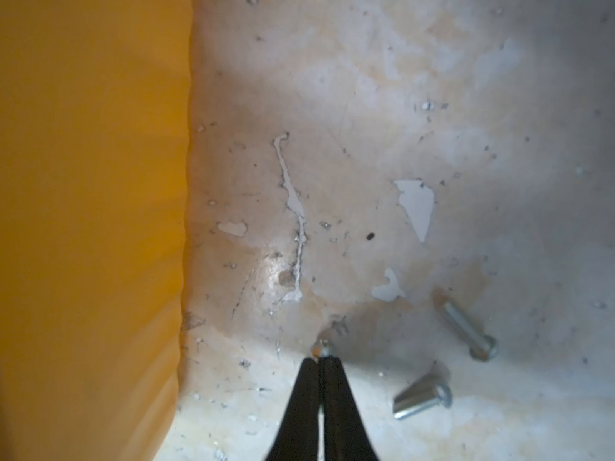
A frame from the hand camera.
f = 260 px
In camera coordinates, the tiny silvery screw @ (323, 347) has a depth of 101 mm.
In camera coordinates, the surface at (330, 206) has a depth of 86 mm.
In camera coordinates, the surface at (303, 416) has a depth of 69 mm.
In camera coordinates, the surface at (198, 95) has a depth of 81 mm.
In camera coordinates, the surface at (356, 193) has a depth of 84 mm.
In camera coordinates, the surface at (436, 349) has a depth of 96 mm.
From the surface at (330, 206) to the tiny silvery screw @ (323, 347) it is 52 mm.
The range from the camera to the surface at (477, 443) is 106 mm.
